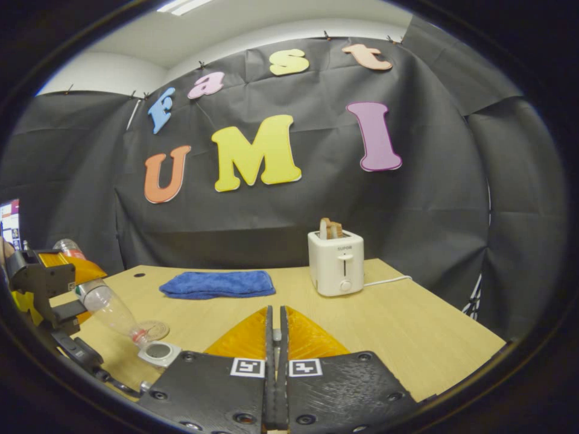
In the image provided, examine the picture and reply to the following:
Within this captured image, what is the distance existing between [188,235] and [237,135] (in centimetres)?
53.8

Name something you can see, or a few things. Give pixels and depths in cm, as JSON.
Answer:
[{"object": "toaster", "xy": [336, 263], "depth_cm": 43.3}]

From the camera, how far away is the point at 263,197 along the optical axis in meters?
0.714

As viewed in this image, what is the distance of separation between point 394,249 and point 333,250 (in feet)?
1.126

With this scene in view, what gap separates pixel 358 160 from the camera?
2.011ft

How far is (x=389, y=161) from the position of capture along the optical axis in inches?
22.91

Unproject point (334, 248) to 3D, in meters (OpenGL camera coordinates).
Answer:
(0.104, -0.082, -0.432)

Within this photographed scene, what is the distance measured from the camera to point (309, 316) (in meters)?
0.368

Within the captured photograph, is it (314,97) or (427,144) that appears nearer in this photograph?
(427,144)

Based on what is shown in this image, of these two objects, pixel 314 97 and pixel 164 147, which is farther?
pixel 164 147

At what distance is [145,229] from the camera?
814 millimetres

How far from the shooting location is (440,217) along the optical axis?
0.550 metres

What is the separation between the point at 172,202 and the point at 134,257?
504mm

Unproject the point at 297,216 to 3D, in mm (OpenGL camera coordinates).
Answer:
(27, 4, -685)

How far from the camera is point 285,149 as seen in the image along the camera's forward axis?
27.16 inches

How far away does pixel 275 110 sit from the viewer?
71.0 centimetres

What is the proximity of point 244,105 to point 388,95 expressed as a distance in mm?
637
